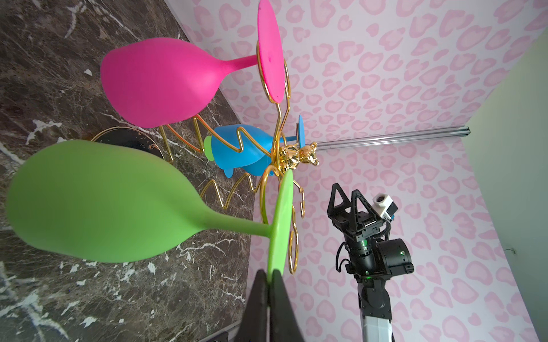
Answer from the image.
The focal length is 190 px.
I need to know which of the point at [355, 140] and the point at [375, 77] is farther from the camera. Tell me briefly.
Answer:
The point at [355, 140] is further away.
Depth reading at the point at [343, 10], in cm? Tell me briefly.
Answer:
The camera is 50.2 cm from the point at [343, 10].
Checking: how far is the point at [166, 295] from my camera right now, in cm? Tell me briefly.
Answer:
About 41.3 cm from the camera.
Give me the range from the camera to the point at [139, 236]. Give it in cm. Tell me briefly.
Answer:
Around 11.8 cm.
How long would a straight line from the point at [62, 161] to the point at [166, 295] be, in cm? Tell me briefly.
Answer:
Around 39.4 cm.
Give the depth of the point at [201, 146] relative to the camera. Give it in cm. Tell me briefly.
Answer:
I'd estimate 47.2 cm.
